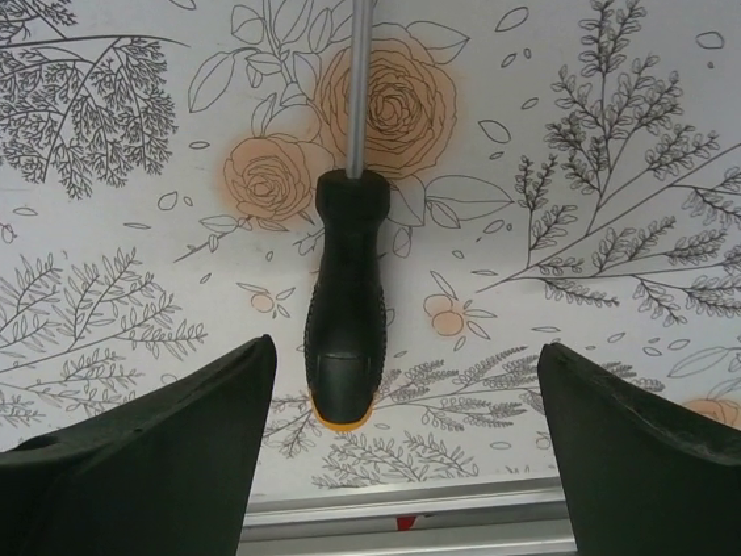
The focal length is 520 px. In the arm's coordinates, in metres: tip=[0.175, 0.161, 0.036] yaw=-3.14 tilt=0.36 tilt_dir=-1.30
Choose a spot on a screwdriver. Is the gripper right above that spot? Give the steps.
Screwdriver: pixel (346, 321)
Where the gripper would land: (414, 304)
Offset right in the picture ≈ -0.018 m
Offset up in the picture ≈ 0.007 m, after correcting for the viewing angle (in raw pixels, the point is below the landing spot)
Picture right, in the arm's axes = (cos(yaw), sin(yaw)) = (cos(-3.14), sin(-3.14)) = (-1.000, -0.002)
Picture up, in the arm's axes = (-sin(yaw), cos(yaw)) = (0.002, -1.000)
Move = offset right × picture right + offset up × picture up = -0.018 × (-1.000, -0.002) + 0.007 × (0.002, -1.000) = (0.018, -0.007) m
Target = tip + move = (0.175, 0.161) + (0.018, -0.007) = (0.193, 0.154) m
Length of the move = √(0.018² + (-0.007)²) = 0.019 m
Lined up (within 0.02 m)? 0.019 < 0.02, so yes
